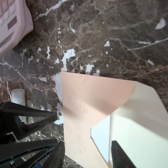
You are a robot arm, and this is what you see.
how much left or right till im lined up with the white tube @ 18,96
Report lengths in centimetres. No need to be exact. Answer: Left by 15 centimetres.
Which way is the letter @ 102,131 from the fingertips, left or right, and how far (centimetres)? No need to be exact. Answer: Right by 2 centimetres.
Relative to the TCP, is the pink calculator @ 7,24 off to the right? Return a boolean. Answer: False
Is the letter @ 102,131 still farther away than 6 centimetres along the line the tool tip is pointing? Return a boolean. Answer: False
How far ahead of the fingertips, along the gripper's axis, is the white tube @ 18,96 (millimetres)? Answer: ~115 millimetres.
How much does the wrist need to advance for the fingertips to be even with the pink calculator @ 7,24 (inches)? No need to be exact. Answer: ~5 inches.
